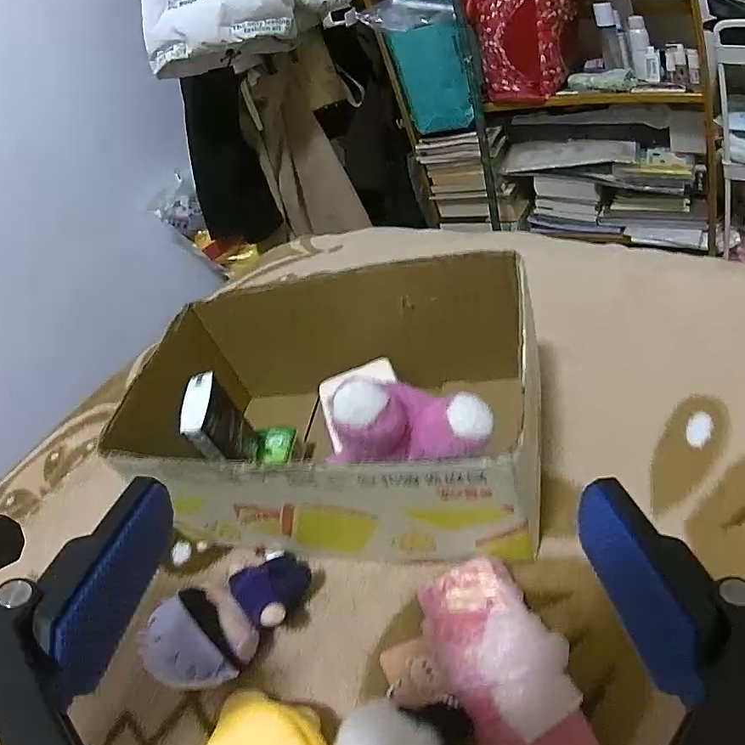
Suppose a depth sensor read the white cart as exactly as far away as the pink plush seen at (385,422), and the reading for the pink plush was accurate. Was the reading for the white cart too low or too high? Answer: Too low.
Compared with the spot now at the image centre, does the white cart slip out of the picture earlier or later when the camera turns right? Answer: Later.
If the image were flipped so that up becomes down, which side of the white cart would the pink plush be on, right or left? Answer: Left.
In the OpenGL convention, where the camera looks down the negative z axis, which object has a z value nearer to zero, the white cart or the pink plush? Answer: The pink plush.
